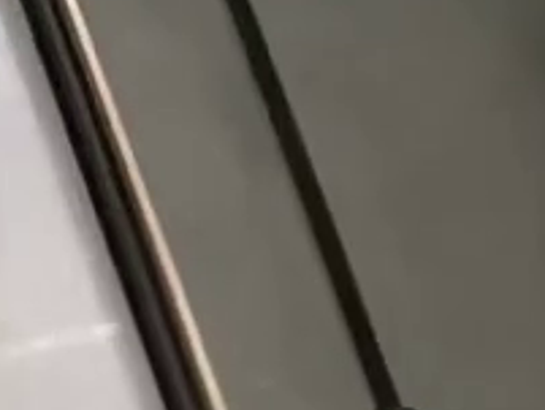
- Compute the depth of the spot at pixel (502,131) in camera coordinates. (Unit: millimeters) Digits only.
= 2396
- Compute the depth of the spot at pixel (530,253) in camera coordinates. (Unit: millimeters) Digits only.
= 2288
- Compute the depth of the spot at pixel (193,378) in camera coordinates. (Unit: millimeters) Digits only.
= 502
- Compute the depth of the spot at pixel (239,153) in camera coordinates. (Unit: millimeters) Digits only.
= 1801
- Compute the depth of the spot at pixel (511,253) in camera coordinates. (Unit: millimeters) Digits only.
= 2242
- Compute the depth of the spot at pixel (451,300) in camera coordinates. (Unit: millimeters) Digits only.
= 2049
